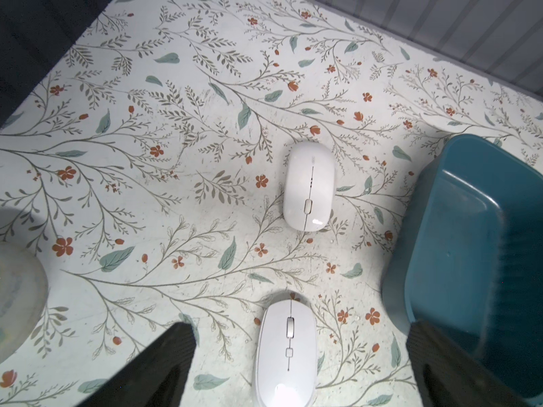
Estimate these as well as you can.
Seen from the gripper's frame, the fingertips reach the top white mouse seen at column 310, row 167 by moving 1.5 cm right, 0.2 cm up and 19.3 cm forward.
